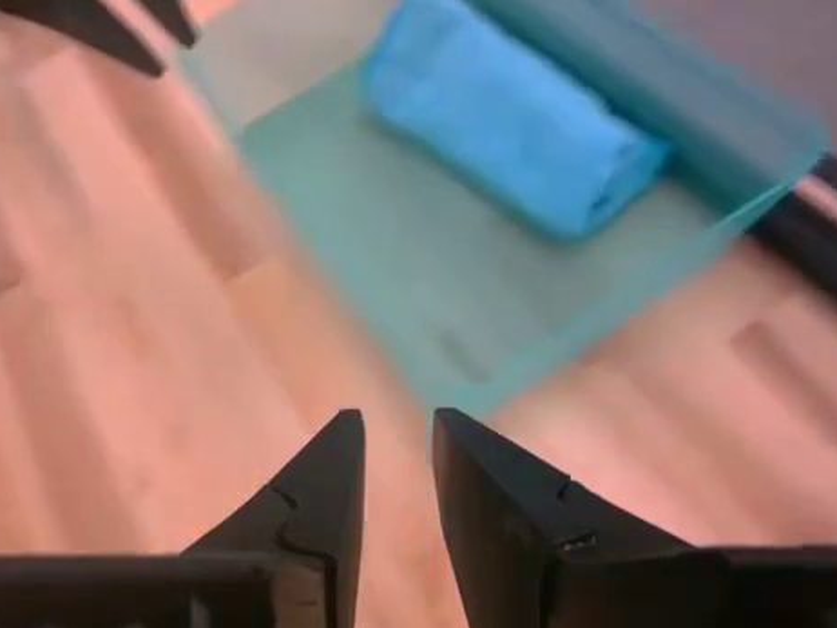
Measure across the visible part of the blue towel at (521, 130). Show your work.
True span ≈ 15.6 cm
Endpoints: (383, 35), (627, 202)
Apparent span = √((627 - 383)² + (202 - 35)²) = 296 px
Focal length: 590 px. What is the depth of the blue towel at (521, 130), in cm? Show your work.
Distance from the camera = focal length · true span / apparent span = 590 · 15.6 / 296 = 31.1 cm
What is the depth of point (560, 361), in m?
0.270
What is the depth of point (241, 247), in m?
0.333
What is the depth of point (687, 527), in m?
0.232
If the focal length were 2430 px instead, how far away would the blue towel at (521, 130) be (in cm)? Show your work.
Distance from the camera = focal length · true span / apparent span = 2430 · 15.6 / 296 = 128.1 cm
